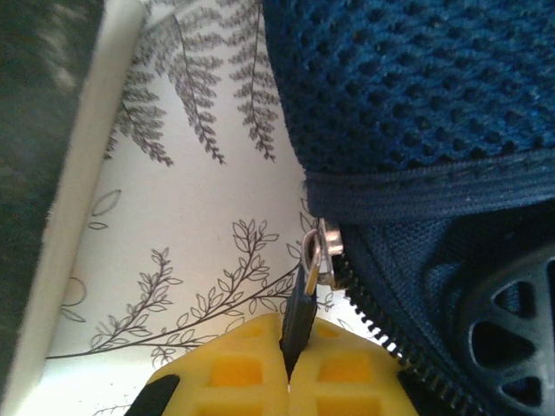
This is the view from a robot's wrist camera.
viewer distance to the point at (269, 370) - 6.6 cm.
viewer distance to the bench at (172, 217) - 8.7 cm.
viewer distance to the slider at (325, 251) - 5.9 cm.
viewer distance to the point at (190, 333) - 9.3 cm.
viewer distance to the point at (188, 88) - 8.2 cm.
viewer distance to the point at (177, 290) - 9.1 cm.
